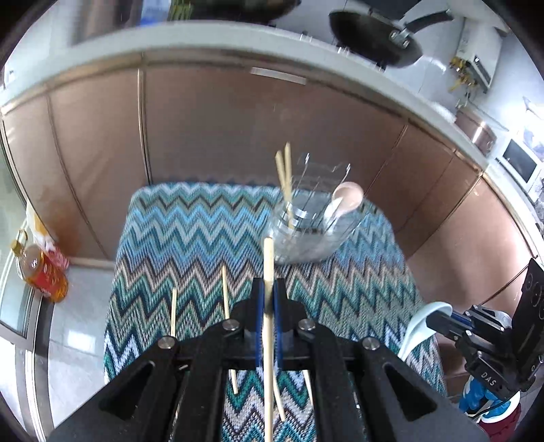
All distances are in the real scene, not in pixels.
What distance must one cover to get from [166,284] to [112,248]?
19.35 inches

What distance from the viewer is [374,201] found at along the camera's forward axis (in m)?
0.583

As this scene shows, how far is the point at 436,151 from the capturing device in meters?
0.443

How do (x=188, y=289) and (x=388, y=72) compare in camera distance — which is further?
(x=388, y=72)

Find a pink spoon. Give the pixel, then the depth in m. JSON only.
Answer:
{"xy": [346, 199], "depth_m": 0.314}

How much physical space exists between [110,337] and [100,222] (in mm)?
435

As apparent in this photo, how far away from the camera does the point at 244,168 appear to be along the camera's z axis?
444 millimetres

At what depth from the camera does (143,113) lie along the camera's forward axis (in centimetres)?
29.4

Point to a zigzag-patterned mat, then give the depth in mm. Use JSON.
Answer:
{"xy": [190, 224], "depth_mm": 373}

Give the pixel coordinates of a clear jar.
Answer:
(308, 224)

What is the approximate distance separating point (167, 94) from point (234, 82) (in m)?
0.122

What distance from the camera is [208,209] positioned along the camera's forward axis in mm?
406

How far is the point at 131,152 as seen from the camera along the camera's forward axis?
1.156ft

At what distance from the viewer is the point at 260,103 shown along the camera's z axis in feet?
1.080

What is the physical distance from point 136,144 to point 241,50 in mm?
274

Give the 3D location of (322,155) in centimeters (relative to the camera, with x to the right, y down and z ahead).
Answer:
(11.9, -16.5, 43.8)

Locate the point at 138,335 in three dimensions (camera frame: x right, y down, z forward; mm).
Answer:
(-185, 150, 224)

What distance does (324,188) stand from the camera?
519 mm

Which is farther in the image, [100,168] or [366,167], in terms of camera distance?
[366,167]

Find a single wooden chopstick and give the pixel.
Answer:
(269,305)

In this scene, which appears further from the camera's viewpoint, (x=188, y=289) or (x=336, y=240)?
(x=336, y=240)
